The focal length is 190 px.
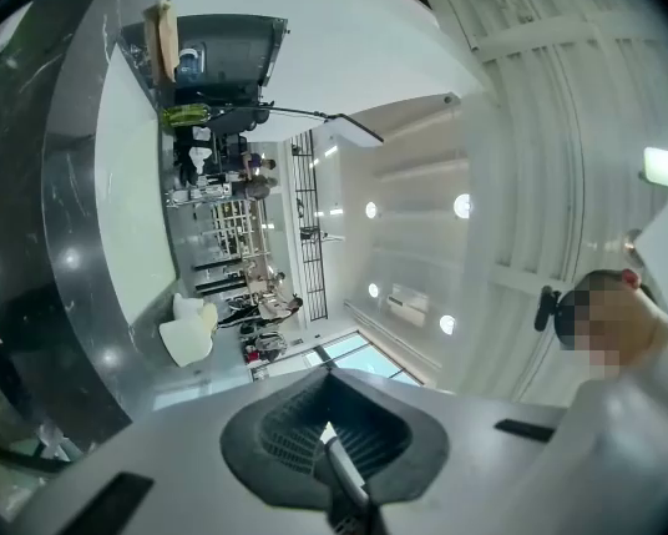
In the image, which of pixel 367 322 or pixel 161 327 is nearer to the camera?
pixel 161 327

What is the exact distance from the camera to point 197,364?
1.336ft

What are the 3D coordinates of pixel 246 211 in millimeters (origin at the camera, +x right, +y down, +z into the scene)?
(-2986, -1944, 5931)

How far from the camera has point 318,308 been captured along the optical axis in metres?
7.413

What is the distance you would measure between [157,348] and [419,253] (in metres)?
6.417

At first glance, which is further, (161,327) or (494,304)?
(494,304)

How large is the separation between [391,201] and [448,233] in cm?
245.6

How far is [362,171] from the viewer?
6.751 metres

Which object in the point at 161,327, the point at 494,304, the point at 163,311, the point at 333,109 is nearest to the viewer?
the point at 161,327

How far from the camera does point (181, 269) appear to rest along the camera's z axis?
443mm

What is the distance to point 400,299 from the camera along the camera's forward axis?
238.60 inches

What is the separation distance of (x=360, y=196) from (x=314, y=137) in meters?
2.834

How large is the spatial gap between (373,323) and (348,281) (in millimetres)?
1984

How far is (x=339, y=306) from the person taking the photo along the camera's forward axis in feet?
25.394

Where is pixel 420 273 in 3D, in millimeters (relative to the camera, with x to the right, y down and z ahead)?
(2824, 191, 5852)

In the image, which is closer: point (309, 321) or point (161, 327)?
point (161, 327)

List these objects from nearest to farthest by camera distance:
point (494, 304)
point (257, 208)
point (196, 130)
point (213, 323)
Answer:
point (213, 323)
point (196, 130)
point (494, 304)
point (257, 208)

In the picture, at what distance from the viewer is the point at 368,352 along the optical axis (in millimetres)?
6219

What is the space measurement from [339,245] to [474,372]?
6.039 m

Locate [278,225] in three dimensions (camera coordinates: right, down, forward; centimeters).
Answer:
(-200.5, -155.5, 658.4)

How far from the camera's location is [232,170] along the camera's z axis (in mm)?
2926

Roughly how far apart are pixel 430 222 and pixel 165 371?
6.279 metres

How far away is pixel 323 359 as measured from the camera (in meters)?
6.004
